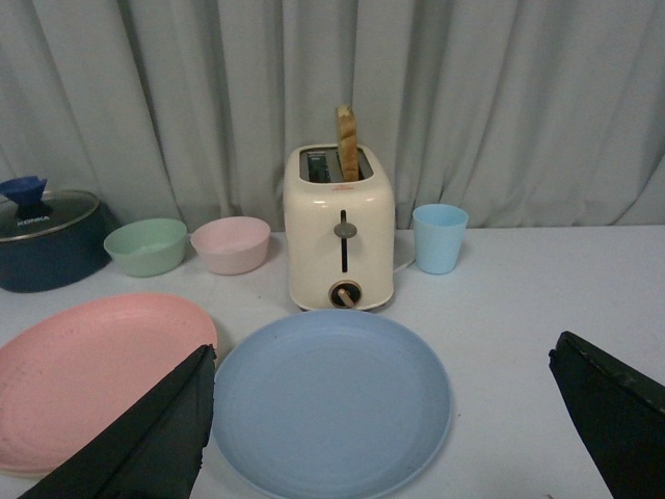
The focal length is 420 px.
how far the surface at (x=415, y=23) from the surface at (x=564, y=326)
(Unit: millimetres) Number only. 436
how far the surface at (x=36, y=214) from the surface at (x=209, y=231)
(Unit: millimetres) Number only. 240
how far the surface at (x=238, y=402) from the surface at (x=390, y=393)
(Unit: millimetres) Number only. 151
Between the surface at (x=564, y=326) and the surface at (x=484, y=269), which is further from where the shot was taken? surface at (x=484, y=269)
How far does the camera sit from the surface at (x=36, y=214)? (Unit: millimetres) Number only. 587
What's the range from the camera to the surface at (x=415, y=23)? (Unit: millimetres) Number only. 545
